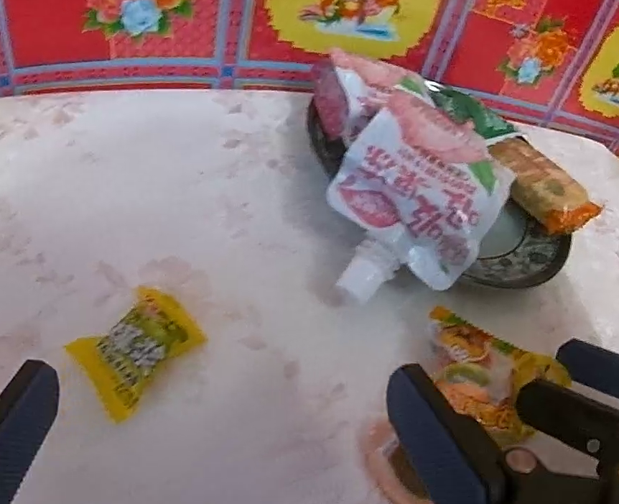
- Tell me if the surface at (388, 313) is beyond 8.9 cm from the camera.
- Yes.
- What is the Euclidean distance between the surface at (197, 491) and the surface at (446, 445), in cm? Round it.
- About 9 cm, straight-line.
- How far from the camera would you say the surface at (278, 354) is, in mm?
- Estimated at 166 mm.
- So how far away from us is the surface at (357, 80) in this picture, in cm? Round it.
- 22 cm.
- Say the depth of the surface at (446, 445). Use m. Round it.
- 0.08 m from the camera.
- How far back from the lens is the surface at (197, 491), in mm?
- Maybe 128 mm.
